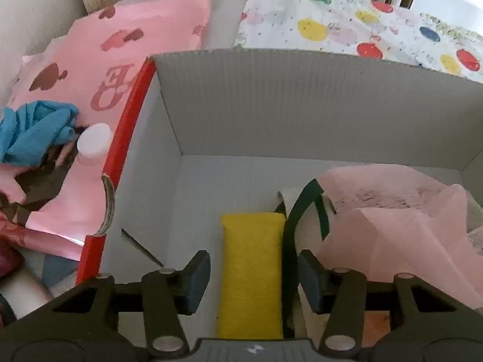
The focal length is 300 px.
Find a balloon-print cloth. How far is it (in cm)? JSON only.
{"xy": [280, 18], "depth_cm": 35.2}
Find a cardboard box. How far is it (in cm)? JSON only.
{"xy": [232, 126], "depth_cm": 21.5}
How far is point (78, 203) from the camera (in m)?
0.205
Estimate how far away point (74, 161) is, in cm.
23.5
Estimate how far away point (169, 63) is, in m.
0.165
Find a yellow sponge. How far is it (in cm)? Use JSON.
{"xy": [249, 313], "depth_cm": 16.9}
